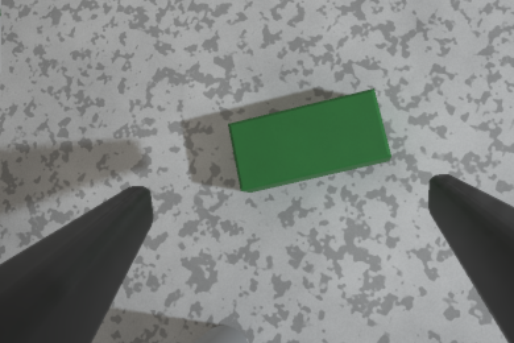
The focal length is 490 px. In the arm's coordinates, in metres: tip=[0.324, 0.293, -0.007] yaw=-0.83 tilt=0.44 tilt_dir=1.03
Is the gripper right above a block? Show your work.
Block: pixel (309, 141)
Spot straight below the gripper: (320, 203)
Error right in the picture ≈ 0.000 m
Error up in the picture ≈ 0.023 m
Picture right, in the arm's axes = (cos(yaw), sin(yaw)) = (cos(-0.83), sin(-0.83)) = (0.675, -0.738)
Picture up, in the arm's axes = (-sin(yaw), cos(yaw)) = (0.738, 0.675)
Move = error right × picture right + error up × picture up = 0.000 × (0.675, -0.738) + 0.023 × (0.738, 0.675) = (0.017, 0.016) m
New position = tip + move = (0.324, 0.293) + (0.017, 0.016) = (0.341, 0.309) m
Length of the move = √(0.017² + 0.016²) = 0.023 m
Lined up (within 0.02 m)? 0.023 ≥ 0.02, so no
